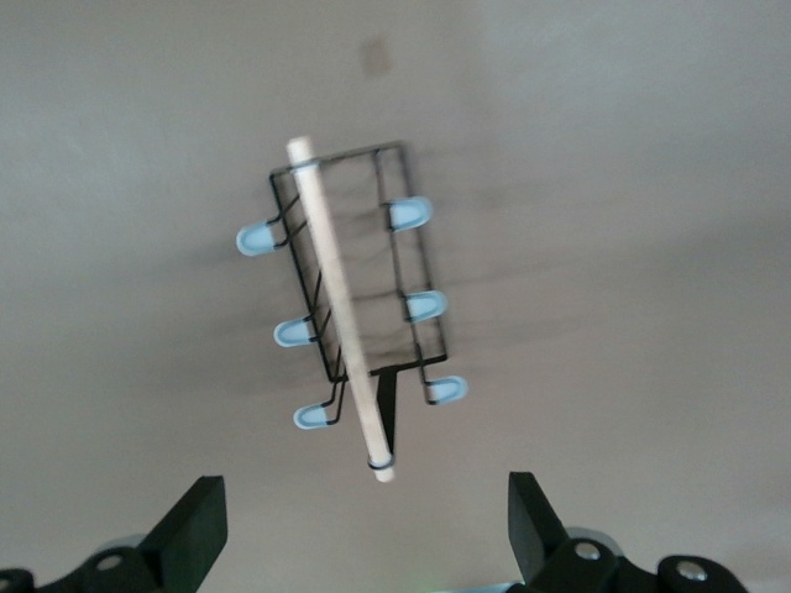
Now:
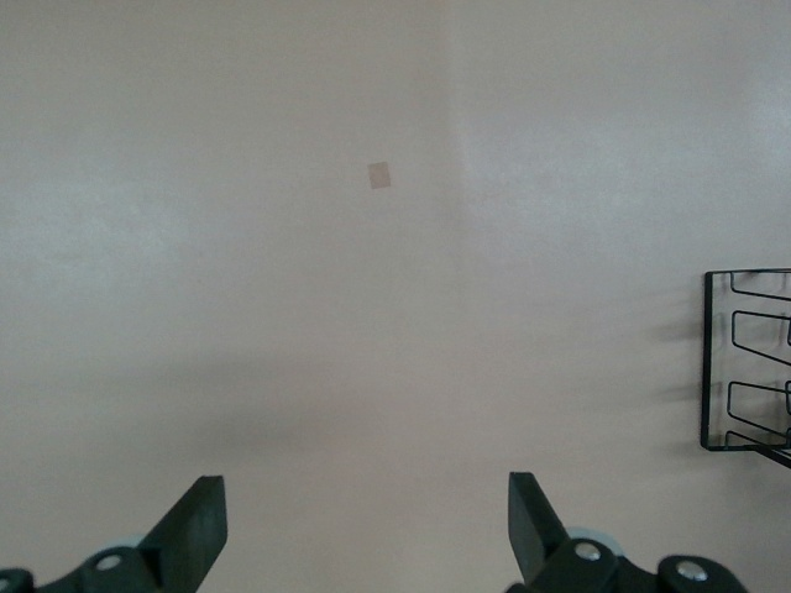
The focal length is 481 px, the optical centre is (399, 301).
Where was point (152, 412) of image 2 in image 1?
[157, 379]
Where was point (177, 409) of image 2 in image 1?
[183, 373]
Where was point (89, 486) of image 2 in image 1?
[111, 459]
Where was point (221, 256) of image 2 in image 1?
[194, 192]
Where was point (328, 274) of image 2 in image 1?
[328, 199]
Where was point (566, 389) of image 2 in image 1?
[628, 302]
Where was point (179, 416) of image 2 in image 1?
[188, 381]
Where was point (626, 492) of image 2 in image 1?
[696, 406]
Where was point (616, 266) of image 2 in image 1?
[692, 143]
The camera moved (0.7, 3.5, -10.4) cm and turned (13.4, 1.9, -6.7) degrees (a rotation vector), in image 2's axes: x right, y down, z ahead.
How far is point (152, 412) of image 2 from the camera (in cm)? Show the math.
Match in image 1: (157, 379)
Lens distortion: small
With the camera's turn undone = (157, 379) rotated by (-13.4, -1.9, 6.7) degrees = (106, 470)
Parallax in y = 470 - 412 = 58 px
Pixels from centre = 470 - 301 = 169 px
Depth = (focal length · move down - pixels from centre · move ahead) / parallax = (481 · 3.5 - 169 · (-10.4)) / 58 = (1683.5 - (-1757.6)) / 58 = 3441.1 / 58 = 59.3 cm
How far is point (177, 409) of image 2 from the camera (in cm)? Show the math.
Match in image 1: (183, 373)
Lens distortion: small
With the camera's turn undone = (183, 373) rotated by (-13.4, -1.9, 6.7) degrees = (135, 467)
Parallax in y = 467 - 409 = 58 px
Pixels from centre = 467 - 301 = 166 px
Depth = (focal length · move down - pixels from centre · move ahead) / parallax = (481 · 3.5 - 166 · (-10.4)) / 58 = (1683.5 - (-1726.4)) / 58 = 3409.9 / 58 = 58.8 cm
